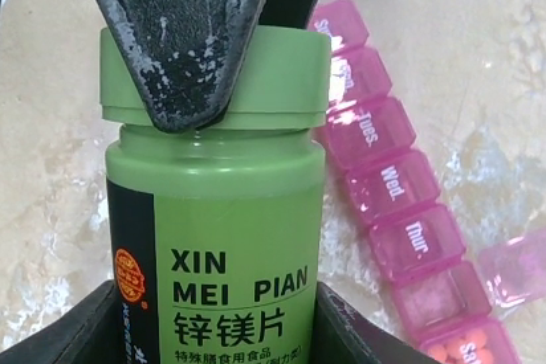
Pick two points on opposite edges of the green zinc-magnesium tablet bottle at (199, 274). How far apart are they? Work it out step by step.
Physical span ≈ 4.5 cm
Endpoints: (114, 274), (316, 274)
Span in the image = 316 - 114 = 202 px
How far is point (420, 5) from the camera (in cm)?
28.3
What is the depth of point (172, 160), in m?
0.097
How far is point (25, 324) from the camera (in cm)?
26.4
